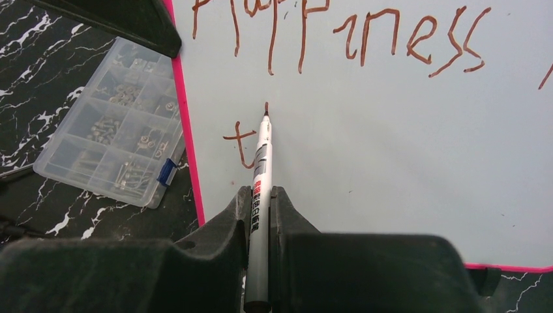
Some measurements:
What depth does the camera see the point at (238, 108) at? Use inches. 7.8 inches
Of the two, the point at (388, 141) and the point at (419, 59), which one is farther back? the point at (388, 141)
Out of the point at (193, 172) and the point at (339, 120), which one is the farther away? the point at (193, 172)
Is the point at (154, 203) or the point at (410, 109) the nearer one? the point at (410, 109)
